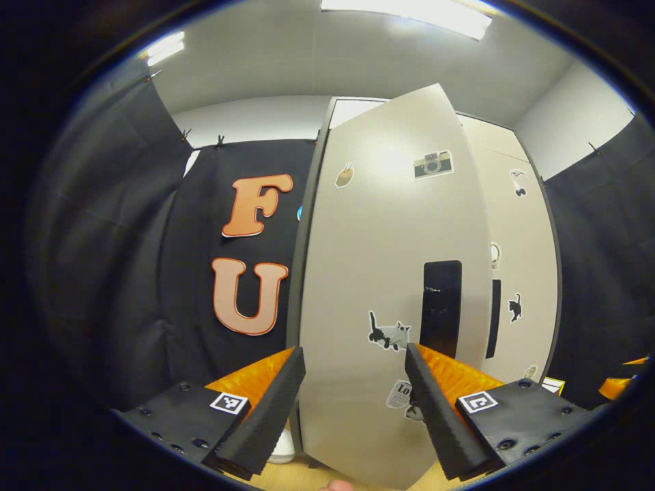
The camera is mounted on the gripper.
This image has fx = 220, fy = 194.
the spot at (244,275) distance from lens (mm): 840
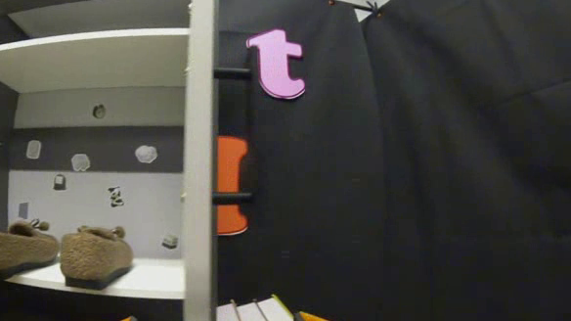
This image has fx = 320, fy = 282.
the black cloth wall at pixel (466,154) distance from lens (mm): 788
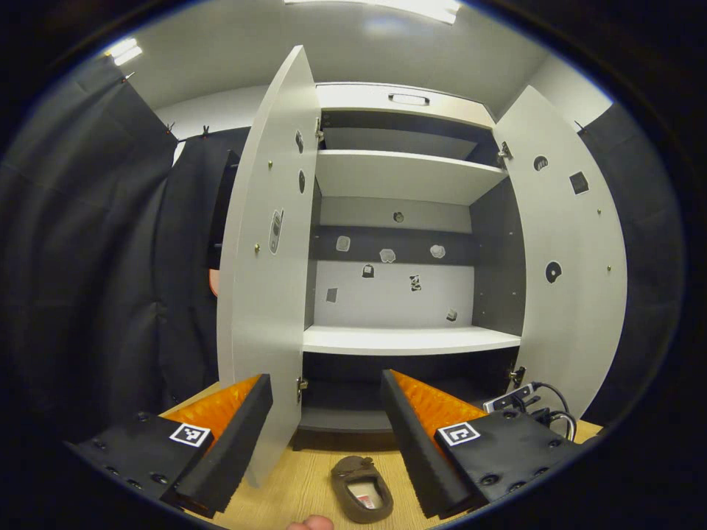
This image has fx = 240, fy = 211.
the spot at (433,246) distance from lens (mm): 773
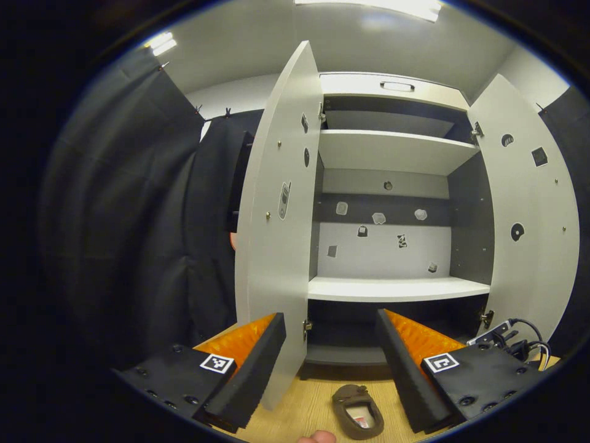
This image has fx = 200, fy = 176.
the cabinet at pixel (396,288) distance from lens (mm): 472
